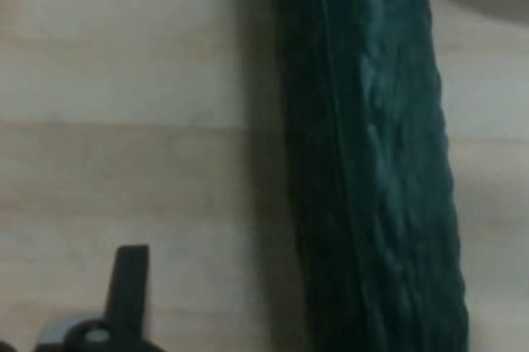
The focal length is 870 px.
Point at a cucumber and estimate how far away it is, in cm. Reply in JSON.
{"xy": [370, 181], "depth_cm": 19.3}
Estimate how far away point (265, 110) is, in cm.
23.6
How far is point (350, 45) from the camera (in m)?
0.20
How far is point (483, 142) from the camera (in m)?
0.23
